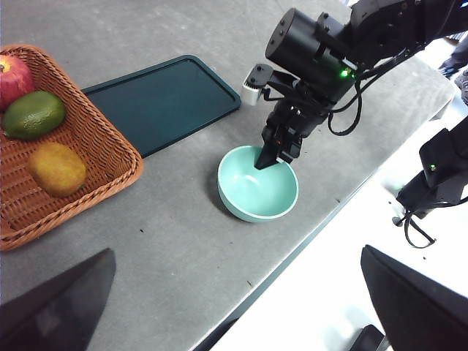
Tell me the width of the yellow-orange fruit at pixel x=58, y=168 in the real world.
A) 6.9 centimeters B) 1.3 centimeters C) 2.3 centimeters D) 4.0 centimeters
A
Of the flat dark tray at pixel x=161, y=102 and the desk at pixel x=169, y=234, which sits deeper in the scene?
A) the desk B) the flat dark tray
B
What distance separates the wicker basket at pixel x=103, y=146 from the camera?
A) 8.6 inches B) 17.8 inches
B
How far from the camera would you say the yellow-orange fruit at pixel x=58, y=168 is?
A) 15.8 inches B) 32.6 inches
A
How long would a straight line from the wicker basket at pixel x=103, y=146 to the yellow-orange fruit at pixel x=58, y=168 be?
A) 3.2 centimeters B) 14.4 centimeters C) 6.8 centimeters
C
